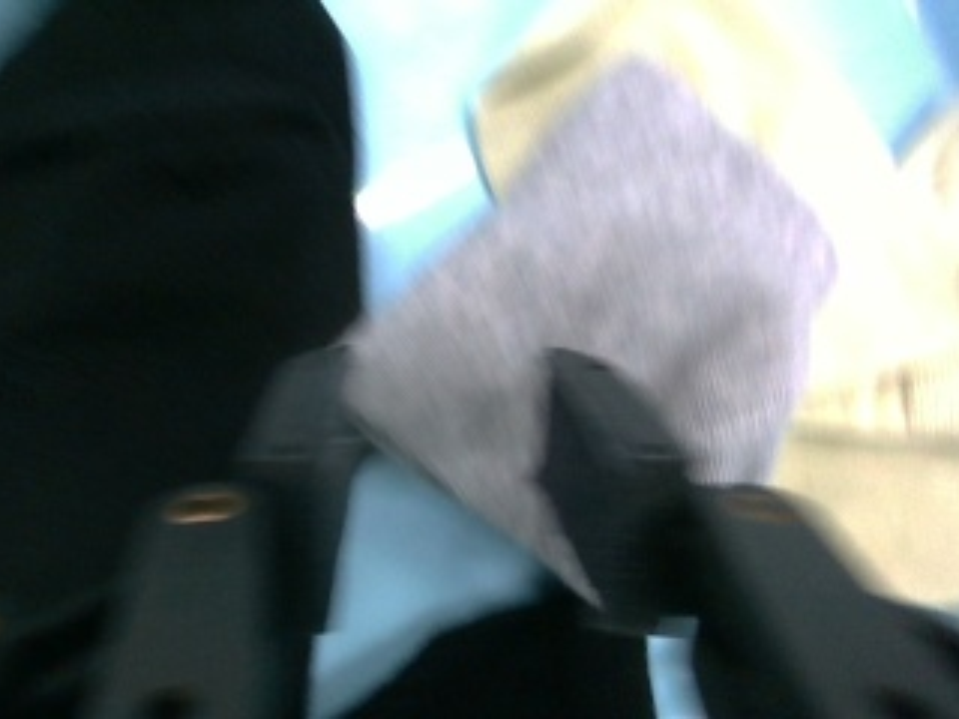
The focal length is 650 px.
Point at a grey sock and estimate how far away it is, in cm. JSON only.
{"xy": [630, 301], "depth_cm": 9.2}
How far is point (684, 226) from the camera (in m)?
0.093
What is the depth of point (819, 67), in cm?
14.2
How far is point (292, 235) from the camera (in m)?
0.116
